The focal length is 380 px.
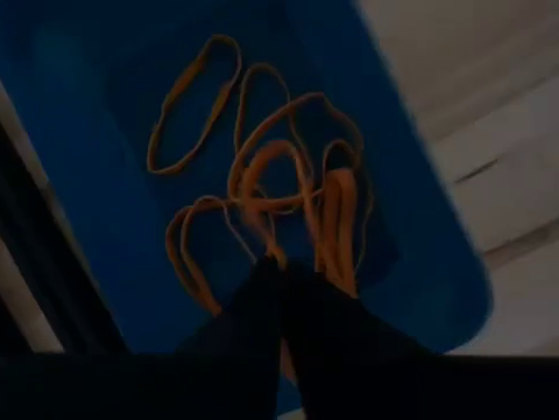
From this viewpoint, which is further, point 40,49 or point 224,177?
point 224,177

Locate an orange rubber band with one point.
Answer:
(270,191)

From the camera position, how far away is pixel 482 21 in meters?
0.18

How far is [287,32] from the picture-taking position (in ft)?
0.62

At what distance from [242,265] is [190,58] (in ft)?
0.36

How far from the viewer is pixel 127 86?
194mm

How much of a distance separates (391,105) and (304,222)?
7.4cm

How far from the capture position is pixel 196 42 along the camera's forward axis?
19.1 cm

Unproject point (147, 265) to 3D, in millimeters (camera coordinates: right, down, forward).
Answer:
(-63, 26, 174)

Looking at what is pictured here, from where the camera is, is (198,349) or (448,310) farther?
(448,310)

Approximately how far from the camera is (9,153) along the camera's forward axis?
0.632 feet

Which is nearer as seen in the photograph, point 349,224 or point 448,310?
point 448,310

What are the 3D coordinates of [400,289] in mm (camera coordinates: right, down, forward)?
(58, 39, 188)

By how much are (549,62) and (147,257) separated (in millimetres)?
210

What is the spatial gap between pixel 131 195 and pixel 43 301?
0.07 meters

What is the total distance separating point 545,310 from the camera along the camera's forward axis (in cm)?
19.1

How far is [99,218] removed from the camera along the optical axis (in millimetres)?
152

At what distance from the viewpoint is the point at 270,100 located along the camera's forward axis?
0.626 feet
